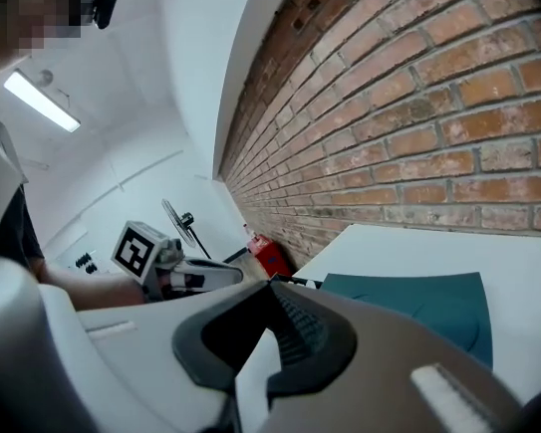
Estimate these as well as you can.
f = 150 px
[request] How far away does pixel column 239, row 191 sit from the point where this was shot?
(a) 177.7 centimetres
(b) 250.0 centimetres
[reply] a
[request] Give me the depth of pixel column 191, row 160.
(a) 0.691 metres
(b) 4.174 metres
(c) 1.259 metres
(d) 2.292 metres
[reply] d
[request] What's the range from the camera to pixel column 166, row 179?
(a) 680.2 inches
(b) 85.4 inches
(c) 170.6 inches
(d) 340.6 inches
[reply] b
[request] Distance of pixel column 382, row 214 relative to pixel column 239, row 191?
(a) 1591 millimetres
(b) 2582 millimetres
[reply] a
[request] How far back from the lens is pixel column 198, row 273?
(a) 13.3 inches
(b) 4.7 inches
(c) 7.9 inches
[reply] c
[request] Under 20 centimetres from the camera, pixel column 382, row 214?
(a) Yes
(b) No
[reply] b
